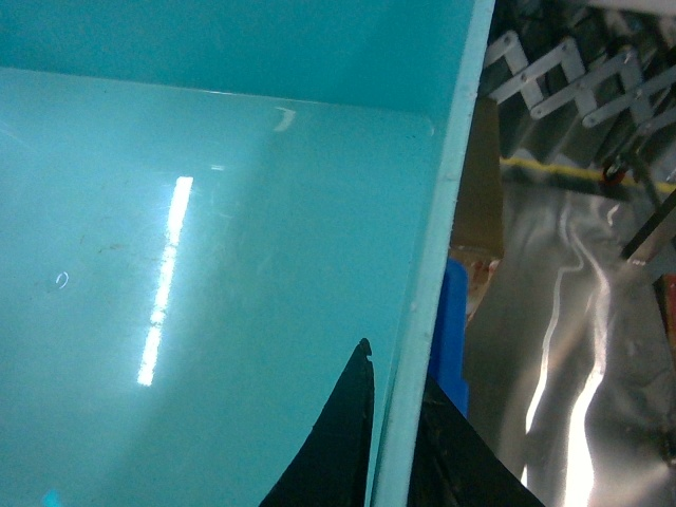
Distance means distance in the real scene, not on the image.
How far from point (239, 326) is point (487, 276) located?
23.72 inches

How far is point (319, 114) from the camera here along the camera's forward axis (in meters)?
0.188

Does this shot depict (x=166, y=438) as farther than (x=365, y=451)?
Yes

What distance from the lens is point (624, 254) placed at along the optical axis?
0.963 meters

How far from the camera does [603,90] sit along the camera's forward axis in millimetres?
910

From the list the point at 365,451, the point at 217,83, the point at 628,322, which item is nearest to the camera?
the point at 365,451

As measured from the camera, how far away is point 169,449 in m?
0.151

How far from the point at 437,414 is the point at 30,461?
0.160 metres

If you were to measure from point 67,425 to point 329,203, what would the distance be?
13.0cm

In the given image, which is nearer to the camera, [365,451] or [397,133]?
[365,451]

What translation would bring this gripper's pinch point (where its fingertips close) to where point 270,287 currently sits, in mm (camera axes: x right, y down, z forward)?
(-38, -13, 64)

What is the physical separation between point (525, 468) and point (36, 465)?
70.4 cm

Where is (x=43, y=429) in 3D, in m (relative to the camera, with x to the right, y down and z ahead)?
(-0.113, 0.063, 0.157)

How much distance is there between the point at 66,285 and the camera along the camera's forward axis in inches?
6.80

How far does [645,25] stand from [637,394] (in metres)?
0.822

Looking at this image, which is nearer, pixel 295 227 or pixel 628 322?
pixel 295 227

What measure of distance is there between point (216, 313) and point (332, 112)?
0.100m

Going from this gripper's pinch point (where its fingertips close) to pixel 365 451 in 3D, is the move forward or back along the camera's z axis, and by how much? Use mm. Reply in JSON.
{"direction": "back", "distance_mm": 33}

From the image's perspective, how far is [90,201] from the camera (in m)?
0.184

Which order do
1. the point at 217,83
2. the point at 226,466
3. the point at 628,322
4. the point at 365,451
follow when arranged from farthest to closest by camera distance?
the point at 628,322 → the point at 217,83 → the point at 226,466 → the point at 365,451

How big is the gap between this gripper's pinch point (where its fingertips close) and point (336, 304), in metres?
0.062

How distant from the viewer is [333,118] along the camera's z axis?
0.187 metres

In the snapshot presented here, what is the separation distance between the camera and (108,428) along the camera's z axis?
0.155 meters

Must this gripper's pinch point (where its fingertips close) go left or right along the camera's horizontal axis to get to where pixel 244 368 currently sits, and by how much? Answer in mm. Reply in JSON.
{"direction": "left", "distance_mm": 47}

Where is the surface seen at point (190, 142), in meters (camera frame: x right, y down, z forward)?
(-0.070, -0.054, 0.189)

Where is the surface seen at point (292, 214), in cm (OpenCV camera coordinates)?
(-2.2, -1.9, 17.5)

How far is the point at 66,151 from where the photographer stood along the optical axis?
0.633ft
